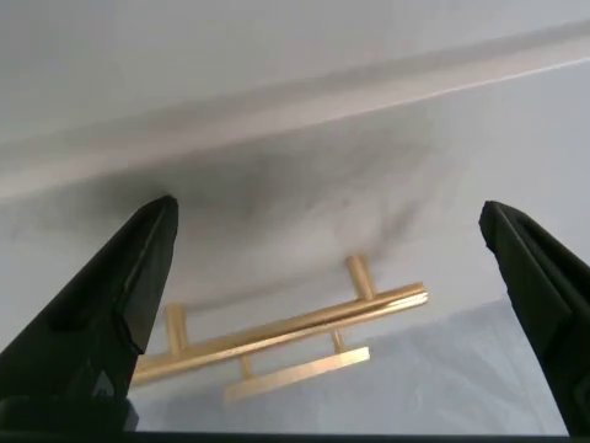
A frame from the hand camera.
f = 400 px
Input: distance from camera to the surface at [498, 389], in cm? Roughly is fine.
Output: Its depth is about 59cm.
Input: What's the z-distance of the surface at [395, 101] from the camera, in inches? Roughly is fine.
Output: Estimated at 6in.
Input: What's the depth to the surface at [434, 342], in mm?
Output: The surface at [434, 342] sits about 626mm away.
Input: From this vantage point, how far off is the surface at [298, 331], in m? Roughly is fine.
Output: 0.22m, roughly.
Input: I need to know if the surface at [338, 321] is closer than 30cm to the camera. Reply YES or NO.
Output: YES.
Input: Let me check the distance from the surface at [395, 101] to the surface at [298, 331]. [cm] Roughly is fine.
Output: That's roughly 13cm.
